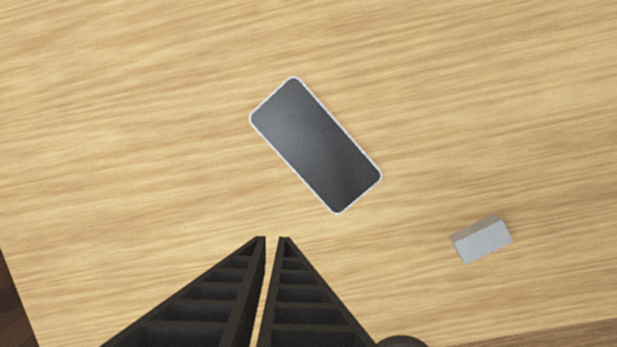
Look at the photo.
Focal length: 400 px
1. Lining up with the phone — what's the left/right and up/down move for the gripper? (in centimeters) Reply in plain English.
Shift it 2.5 centimeters right and 0.8 centimeters up.
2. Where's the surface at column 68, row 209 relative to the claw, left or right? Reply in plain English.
That's left.
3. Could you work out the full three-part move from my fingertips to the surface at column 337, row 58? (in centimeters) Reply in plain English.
That's 4.9 centimeters right, 10.3 centimeters up and 29.9 centimeters forward.
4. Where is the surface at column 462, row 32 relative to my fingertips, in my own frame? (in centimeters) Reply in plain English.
The move is 18.0 centimeters right, 12.9 centimeters up and 29.2 centimeters forward.
